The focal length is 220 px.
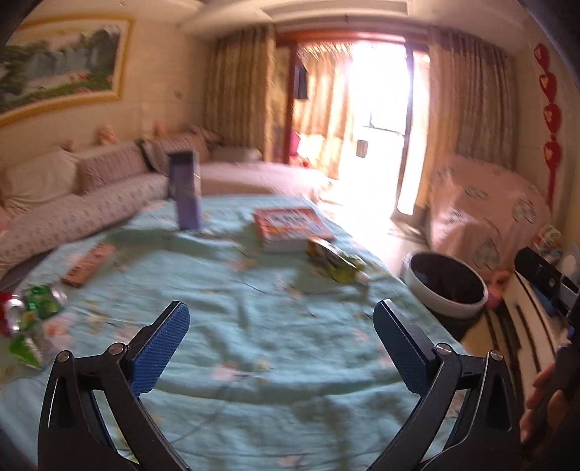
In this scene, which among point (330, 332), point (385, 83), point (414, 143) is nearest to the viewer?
point (330, 332)

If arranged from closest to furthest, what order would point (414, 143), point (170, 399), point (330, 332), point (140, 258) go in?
point (170, 399) < point (330, 332) < point (140, 258) < point (414, 143)

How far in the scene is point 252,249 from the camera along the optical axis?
0.456 metres

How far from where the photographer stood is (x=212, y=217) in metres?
0.603

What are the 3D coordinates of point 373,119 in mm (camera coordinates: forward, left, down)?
(2981, -1508, -1882)

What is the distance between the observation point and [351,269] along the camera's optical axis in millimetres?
386

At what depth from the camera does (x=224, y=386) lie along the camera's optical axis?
193 millimetres

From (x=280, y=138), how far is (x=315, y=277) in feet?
8.412

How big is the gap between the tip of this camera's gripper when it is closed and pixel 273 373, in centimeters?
14.2

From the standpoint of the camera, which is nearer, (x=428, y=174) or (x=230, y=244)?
(x=230, y=244)

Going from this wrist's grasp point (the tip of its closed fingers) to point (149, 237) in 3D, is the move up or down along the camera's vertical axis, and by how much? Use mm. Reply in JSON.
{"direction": "up", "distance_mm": 36}

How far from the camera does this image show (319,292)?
13.77 inches

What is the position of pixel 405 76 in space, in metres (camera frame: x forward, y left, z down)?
(1.586, -1.310, -1.678)

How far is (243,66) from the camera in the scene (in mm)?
2101

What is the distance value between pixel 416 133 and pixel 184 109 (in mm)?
2716

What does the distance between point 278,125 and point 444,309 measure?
2.754m

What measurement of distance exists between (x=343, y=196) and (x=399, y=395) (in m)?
2.870

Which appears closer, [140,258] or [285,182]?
[140,258]

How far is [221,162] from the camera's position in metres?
2.301

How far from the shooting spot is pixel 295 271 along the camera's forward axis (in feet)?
1.318

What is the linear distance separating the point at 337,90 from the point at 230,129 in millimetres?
1957

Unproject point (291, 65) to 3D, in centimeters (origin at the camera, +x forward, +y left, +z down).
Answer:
(207.5, -15.1, -203.9)

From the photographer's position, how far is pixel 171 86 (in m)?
2.026

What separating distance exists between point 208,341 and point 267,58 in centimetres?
277.3

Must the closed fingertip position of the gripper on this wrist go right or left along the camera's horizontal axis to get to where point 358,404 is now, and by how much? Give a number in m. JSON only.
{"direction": "right", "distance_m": 0.082}

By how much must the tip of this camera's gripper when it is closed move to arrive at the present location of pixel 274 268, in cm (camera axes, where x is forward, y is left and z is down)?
(27.5, 0.8, 2.1)

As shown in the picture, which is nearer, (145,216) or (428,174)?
(145,216)
